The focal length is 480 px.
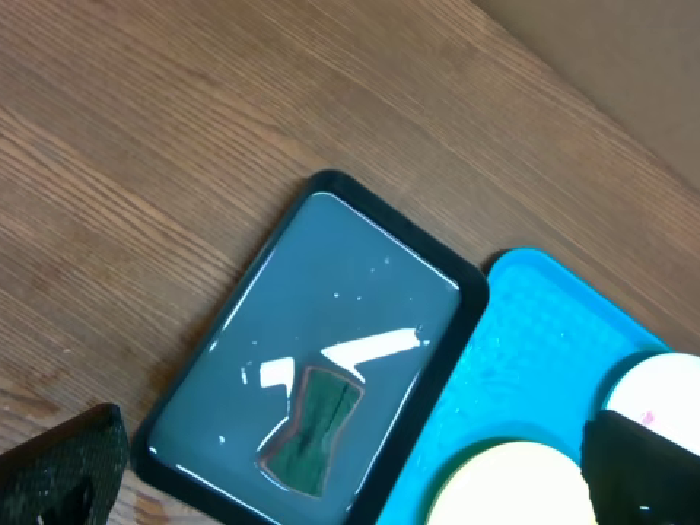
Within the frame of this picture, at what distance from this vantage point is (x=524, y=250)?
0.46 meters

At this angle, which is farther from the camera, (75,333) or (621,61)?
(621,61)

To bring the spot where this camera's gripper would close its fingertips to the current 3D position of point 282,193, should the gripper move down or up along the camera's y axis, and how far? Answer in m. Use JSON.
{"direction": "up", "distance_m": 0.094}

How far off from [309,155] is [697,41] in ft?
1.21

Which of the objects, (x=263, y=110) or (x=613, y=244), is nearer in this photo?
(x=263, y=110)

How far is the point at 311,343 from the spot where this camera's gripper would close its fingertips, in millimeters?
306

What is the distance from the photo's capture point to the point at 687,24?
0.41 m

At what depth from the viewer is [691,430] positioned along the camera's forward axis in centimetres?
48.4

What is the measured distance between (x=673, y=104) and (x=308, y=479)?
0.51 metres

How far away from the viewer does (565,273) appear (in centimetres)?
46.5

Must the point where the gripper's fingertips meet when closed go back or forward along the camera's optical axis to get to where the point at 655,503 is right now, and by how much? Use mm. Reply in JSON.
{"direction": "back", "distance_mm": 21}

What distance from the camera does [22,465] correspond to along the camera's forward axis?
6.8cm

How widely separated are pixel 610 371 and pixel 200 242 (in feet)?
1.37

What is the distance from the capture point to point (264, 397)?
1.249 ft

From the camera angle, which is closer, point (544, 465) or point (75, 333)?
point (75, 333)

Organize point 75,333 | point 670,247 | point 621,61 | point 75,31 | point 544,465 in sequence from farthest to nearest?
point 670,247
point 621,61
point 544,465
point 75,31
point 75,333

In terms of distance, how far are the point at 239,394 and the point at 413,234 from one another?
0.20 meters

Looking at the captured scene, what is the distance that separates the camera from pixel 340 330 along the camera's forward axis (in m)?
0.41

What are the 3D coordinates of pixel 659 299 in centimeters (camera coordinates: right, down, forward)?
(34.2, 4.1, 51.3)

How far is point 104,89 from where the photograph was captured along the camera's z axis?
387 mm

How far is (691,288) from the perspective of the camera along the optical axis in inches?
20.82

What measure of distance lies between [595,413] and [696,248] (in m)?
0.24

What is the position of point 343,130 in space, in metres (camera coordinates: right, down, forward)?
(-0.006, -0.122, 0.439)

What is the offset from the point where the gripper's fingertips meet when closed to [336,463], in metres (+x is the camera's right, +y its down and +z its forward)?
(-0.012, 0.130, 0.292)

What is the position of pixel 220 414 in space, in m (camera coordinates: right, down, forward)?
(-0.101, 0.119, 0.370)

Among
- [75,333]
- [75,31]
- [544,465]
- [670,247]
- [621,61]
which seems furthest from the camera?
[670,247]

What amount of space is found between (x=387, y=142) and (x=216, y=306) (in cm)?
21.7
